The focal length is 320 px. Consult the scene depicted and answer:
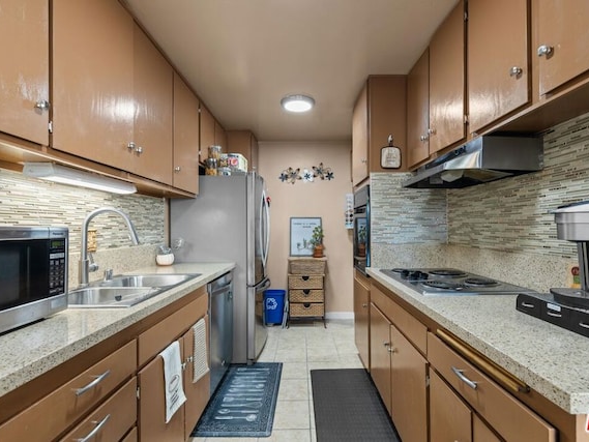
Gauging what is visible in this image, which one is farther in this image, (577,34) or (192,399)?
(192,399)

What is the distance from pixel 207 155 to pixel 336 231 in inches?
76.1

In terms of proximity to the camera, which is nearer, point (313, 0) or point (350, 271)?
point (313, 0)

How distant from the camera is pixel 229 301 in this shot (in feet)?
8.51

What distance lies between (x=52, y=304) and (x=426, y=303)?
132cm

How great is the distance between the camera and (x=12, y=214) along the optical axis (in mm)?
1363

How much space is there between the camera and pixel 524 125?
1323 millimetres

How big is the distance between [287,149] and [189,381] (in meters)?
3.05

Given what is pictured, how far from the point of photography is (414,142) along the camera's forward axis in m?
2.21

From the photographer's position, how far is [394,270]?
7.07 ft

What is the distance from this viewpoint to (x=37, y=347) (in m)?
0.82

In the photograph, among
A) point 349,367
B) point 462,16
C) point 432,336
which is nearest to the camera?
point 432,336

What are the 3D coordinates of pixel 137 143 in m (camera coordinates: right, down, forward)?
(-0.83, -0.41, 1.72)

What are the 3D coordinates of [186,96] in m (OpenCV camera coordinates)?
(-0.82, -0.94, 2.45)

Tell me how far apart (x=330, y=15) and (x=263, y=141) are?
8.29 feet

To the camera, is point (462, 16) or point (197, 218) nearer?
point (462, 16)

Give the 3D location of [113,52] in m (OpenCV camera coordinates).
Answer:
(-0.84, -0.78, 1.50)

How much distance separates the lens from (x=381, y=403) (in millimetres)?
2121

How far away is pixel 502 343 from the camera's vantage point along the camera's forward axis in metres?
0.80

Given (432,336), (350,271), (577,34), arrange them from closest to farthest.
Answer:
1. (577,34)
2. (432,336)
3. (350,271)

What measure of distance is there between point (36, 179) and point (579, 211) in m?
2.07

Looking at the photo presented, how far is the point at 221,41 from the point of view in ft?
6.36

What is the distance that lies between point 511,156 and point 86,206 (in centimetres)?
217
